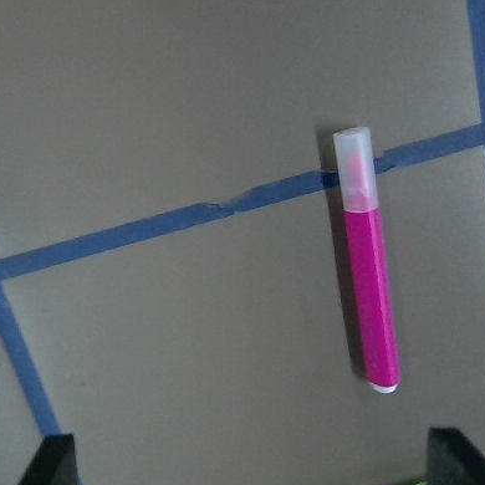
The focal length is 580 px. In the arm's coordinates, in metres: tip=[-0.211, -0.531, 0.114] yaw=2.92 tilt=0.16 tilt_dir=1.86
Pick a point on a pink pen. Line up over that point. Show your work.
Pink pen: pixel (353, 143)
Spot straight below the gripper: (209, 295)
Gap right in the picture ~ 0.062 m
Gap up in the picture ~ 0.070 m
Picture right, in the arm's axes = (cos(yaw), sin(yaw)) = (cos(2.92), sin(2.92)) = (-0.976, 0.220)
Picture up, in the arm's axes = (-sin(yaw), cos(yaw)) = (-0.220, -0.976)
Move = gap right * picture right + gap up * picture up = 0.062 * (-0.976, 0.220) + 0.070 * (-0.220, -0.976) = (-0.076, -0.055) m
Goal = tip + move = (-0.211, -0.531) + (-0.076, -0.055) = (-0.287, -0.586) m
Distance to move = sqrt((-0.076)**2 + (-0.055)**2) = 0.094 m
Lined up before the move (within 0.02 m)? 0.094 >= 0.02, so no
